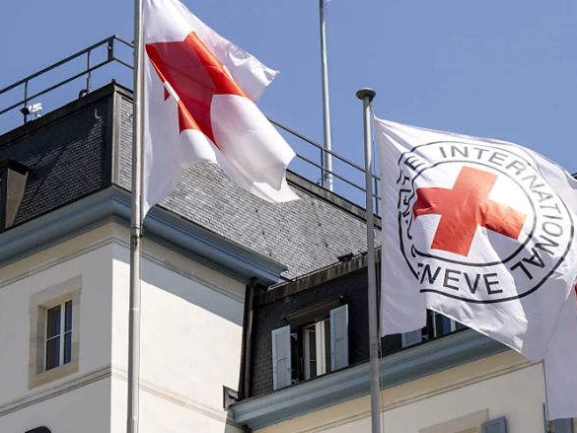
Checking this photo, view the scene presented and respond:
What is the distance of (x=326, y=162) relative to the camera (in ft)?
171

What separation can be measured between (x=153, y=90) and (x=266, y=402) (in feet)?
40.0

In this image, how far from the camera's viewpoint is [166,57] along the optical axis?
3319 centimetres

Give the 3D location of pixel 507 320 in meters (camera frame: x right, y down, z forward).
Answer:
(3.15, 1.49, 31.22)

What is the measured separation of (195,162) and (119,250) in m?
10.5

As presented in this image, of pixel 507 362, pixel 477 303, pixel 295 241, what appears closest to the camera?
pixel 477 303

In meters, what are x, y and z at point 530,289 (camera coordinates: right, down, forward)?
(3.51, 1.06, 31.59)

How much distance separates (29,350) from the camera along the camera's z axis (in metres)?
42.9

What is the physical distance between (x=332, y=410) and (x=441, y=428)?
8.67ft

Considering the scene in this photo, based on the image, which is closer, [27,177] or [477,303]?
[477,303]

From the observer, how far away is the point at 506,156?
3342 centimetres

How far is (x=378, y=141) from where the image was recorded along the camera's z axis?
33.2 metres

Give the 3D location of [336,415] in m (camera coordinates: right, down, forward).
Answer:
(0.95, 3.92, 42.84)

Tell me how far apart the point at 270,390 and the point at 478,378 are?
5.13 meters

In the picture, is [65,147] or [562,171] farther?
[65,147]

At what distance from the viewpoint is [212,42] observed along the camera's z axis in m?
33.6

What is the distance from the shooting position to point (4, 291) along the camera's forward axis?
43.9 meters

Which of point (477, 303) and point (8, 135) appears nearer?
point (477, 303)

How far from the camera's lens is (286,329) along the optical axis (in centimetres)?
4426

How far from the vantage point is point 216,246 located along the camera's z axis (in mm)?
44280

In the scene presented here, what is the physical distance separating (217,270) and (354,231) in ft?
21.1

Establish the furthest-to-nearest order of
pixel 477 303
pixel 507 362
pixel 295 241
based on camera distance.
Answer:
pixel 295 241 → pixel 507 362 → pixel 477 303

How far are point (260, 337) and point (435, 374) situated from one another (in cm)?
480
